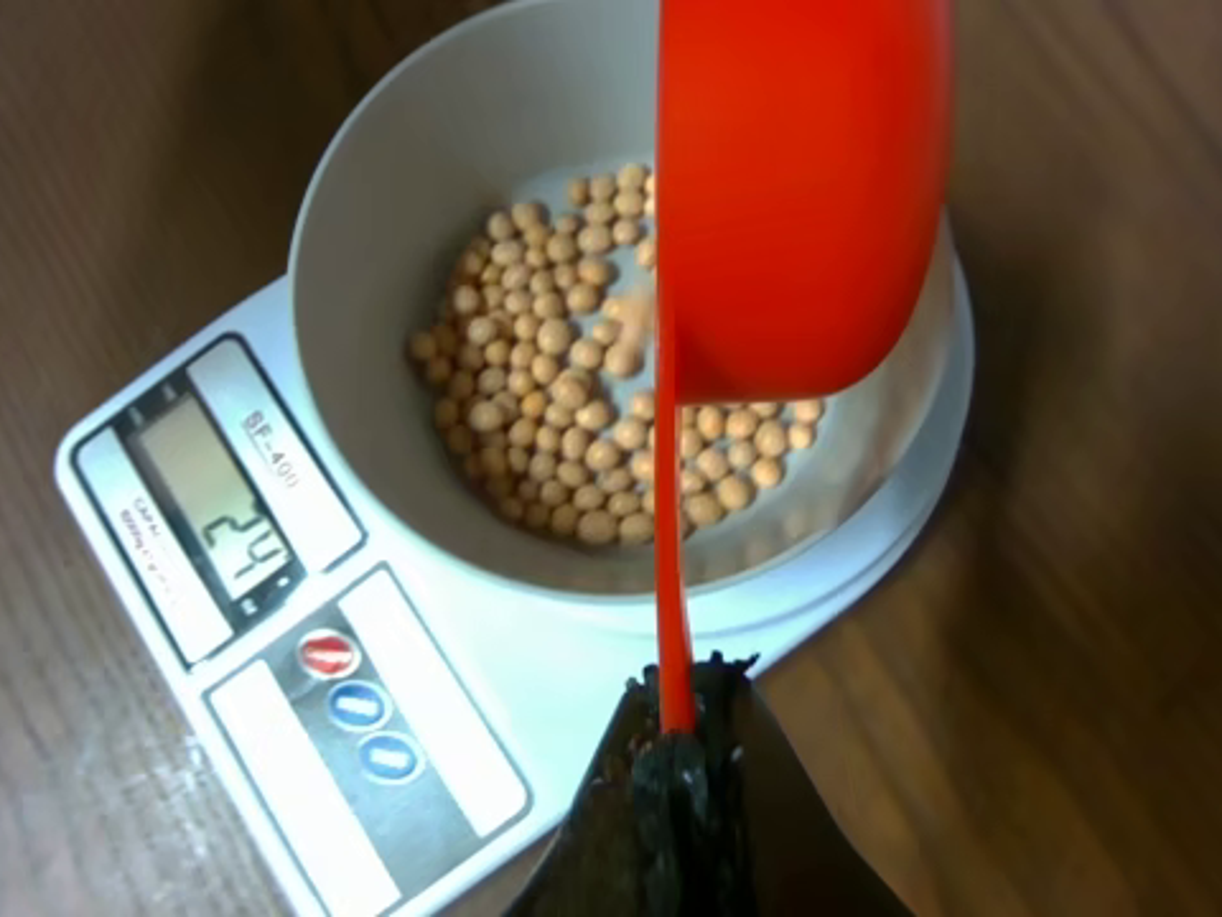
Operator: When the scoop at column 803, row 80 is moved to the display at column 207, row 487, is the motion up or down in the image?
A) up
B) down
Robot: B
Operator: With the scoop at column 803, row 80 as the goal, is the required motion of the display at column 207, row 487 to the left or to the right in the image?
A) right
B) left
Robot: A
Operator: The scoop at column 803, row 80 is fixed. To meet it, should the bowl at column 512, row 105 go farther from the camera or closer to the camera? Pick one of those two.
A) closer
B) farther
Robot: A
